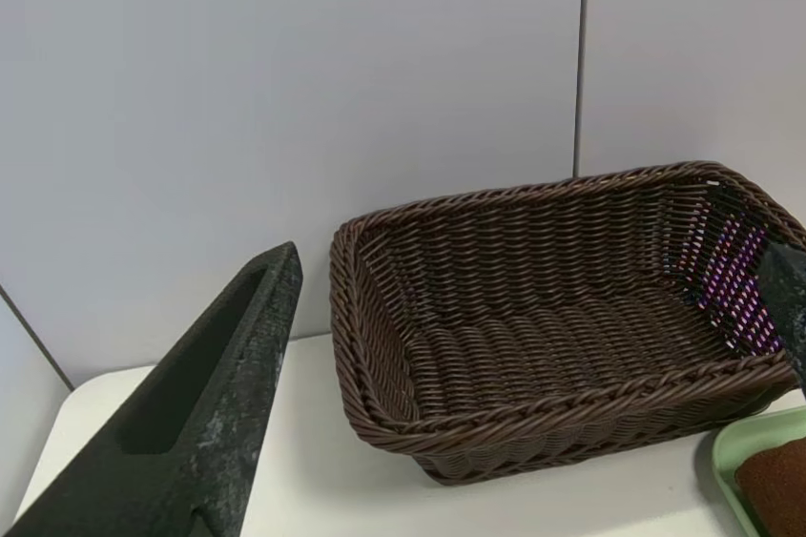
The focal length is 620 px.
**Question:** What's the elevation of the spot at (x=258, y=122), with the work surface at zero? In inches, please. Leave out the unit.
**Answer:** 7.3

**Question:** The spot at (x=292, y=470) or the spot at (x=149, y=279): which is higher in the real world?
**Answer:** spot at (x=149, y=279)

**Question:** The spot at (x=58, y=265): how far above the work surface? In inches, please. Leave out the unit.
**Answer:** 4.1

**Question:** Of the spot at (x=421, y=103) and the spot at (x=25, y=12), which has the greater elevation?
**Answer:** spot at (x=25, y=12)

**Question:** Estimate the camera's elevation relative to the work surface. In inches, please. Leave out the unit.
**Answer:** 13.4

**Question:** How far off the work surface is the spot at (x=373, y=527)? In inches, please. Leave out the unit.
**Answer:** 0.0

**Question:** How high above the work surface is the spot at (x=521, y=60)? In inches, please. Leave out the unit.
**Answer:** 8.0

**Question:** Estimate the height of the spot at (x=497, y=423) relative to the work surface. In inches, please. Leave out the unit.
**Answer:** 3.8

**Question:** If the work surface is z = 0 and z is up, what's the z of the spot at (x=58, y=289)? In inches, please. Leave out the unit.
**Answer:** 3.3

